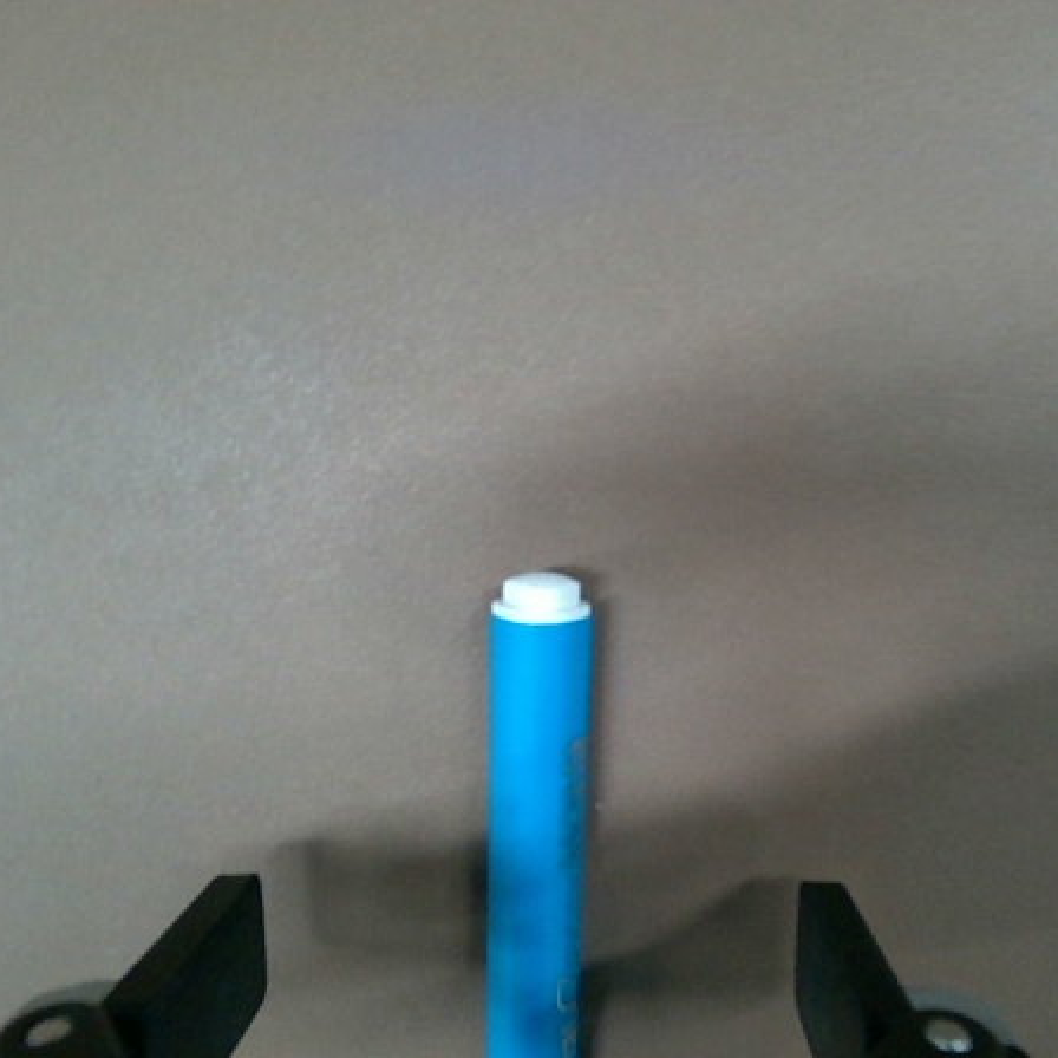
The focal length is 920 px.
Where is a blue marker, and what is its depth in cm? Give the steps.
Pixel: (539, 619)
Edges: (490, 852), (582, 853)
Apparent size = √((582 − 490)² + (853 − 852)²) = 92 px
True size ≈ 1.5 cm
Distance from the camera = focal length × true size ÷ apparent size = 920 × 1.5 ÷ 92 = 15.0 cm
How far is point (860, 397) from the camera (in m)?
0.143
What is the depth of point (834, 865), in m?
0.153
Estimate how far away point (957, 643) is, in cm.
14.7
